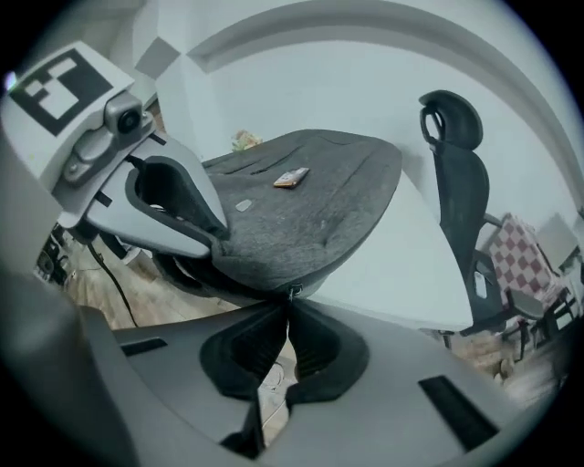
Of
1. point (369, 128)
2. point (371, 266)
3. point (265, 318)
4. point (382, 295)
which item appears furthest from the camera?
point (369, 128)

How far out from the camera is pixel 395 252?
15.6cm

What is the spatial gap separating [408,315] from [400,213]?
0.594 feet

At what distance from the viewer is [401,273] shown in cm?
13.4

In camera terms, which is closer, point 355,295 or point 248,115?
point 355,295

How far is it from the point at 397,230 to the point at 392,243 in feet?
0.12

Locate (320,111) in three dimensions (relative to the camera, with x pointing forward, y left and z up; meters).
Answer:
(0.555, -0.149, 0.606)

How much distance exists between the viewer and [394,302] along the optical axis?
0.370ft

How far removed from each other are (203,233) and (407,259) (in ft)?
0.76

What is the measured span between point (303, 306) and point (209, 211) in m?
0.11

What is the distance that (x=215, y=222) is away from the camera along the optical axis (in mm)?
116

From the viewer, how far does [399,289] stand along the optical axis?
121mm

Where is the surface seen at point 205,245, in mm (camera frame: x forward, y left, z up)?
(102, 69, -11)

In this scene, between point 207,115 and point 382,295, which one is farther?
point 207,115

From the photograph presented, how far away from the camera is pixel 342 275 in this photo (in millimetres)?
141

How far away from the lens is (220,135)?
80.6 cm

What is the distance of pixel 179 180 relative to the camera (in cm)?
9.7

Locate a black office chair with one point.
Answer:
[455,183]
